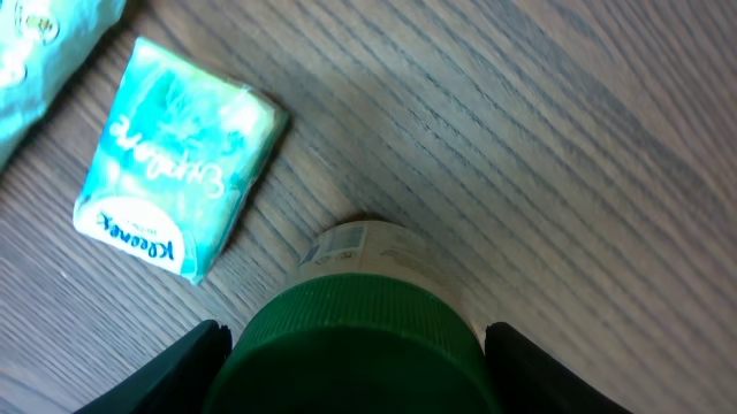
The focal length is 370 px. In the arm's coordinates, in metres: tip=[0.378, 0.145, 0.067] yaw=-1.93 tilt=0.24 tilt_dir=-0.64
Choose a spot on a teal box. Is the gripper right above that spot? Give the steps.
Teal box: pixel (192, 127)
Going straight down, the gripper lands at: (364, 342)
Offset right in the picture ~ -0.057 m
Offset up in the picture ~ 0.055 m
Picture right, in the arm's axes = (cos(yaw), sin(yaw)) = (cos(-1.93), sin(-1.93)) = (-0.352, -0.936)
Picture up, in the arm's axes = (-sin(yaw), cos(yaw)) = (0.936, -0.352)
Move = offset right * picture right + offset up * picture up = -0.057 * (-0.352, -0.936) + 0.055 * (0.936, -0.352) = (0.072, 0.034) m
Target = tip + move = (0.378, 0.145) + (0.072, 0.034) = (0.450, 0.179) m
Length of the move = sqrt(0.072**2 + 0.034**2) = 0.080 m
Lined up (within 0.02 m)? 0.080 >= 0.02, so no
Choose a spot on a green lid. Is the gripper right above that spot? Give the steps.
Green lid: pixel (357, 345)
Going straight down, the gripper lands at: (364, 342)
Offset right in the picture ~ -0.003 m
Offset up in the picture ~ 0.015 m
Picture right, in the arm's axes = (cos(yaw), sin(yaw)) = (cos(-1.93), sin(-1.93)) = (-0.352, -0.936)
Picture up, in the arm's axes = (-sin(yaw), cos(yaw)) = (0.936, -0.352)
Move = offset right * picture right + offset up * picture up = -0.003 * (-0.352, -0.936) + 0.015 * (0.936, -0.352) = (0.015, -0.002) m
Target = tip + move = (0.378, 0.145) + (0.015, -0.002) = (0.393, 0.143) m
Length of the move = sqrt(0.015**2 + (-0.002)**2) = 0.015 m
Lined up (within 0.02 m)? 0.015 < 0.02, so yes
